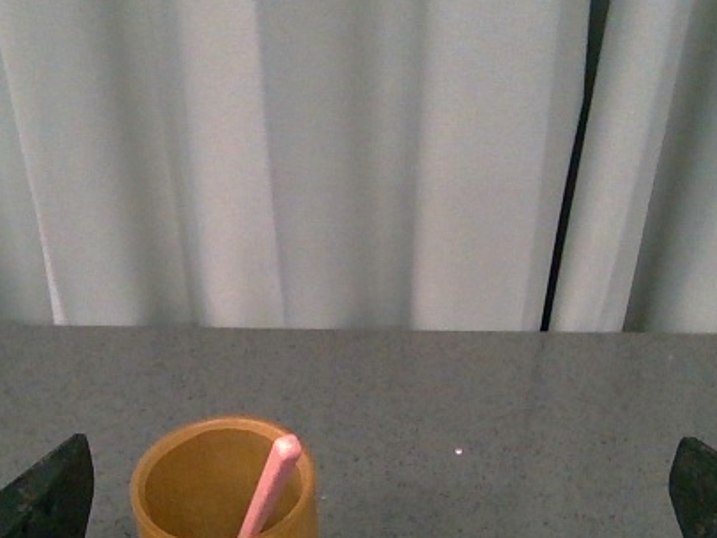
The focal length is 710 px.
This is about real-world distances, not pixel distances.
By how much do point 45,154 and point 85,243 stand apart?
8.5cm

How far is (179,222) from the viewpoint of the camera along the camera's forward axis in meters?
0.62

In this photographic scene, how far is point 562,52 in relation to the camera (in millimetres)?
526

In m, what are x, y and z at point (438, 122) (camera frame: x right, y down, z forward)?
(0.060, -0.112, 0.552)

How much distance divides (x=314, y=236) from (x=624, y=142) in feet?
0.84

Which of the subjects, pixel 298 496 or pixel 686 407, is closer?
pixel 298 496

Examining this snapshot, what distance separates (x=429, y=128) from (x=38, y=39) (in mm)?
299

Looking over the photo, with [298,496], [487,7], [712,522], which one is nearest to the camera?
[712,522]

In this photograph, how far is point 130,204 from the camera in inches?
23.46

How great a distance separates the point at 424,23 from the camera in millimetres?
521

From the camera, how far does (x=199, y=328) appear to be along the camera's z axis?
63.8cm

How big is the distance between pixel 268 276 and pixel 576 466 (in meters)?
0.29

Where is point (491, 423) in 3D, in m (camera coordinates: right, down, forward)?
(0.099, 0.116, 0.531)

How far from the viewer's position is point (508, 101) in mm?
539

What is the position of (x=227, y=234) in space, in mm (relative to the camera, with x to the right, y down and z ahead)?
(-112, -29, 598)

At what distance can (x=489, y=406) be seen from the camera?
54.8cm

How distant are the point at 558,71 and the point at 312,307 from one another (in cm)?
28.0

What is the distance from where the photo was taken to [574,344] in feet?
2.07

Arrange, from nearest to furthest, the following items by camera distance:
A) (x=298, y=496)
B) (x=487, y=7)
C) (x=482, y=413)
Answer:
(x=298, y=496), (x=487, y=7), (x=482, y=413)

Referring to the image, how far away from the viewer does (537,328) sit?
661 millimetres

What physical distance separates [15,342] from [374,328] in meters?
0.33

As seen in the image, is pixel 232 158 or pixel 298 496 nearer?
pixel 298 496

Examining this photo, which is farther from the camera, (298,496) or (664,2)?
(664,2)
